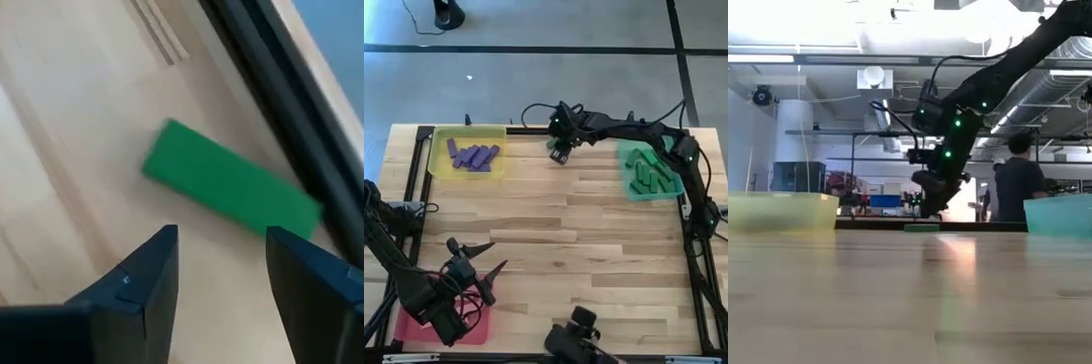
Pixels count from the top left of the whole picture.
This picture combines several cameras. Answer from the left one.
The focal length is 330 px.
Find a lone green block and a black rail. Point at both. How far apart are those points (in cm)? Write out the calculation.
Lone green block: pixel (230, 190), depth: about 13.0 cm
Black rail: pixel (304, 152), depth: about 14.4 cm
Gap across the image: about 3.7 cm
Depth gap = 14.4 - 13.0 = 1.4 cm
Distance = sqrt(gap across the image^2 + depth gap^2) = sqrt(3.7^2 + 1.4^2) = 4.0 cm
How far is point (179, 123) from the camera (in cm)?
13.0
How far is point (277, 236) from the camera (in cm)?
9.7
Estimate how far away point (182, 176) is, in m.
0.127
